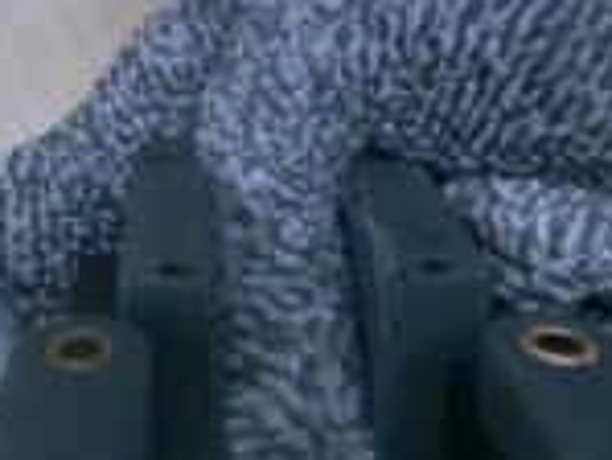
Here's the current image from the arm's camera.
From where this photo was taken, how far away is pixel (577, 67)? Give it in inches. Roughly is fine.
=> 4
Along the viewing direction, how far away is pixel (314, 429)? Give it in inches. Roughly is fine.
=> 3
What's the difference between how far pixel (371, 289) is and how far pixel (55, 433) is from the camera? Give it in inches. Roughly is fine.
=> 1
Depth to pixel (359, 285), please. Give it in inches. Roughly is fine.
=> 3
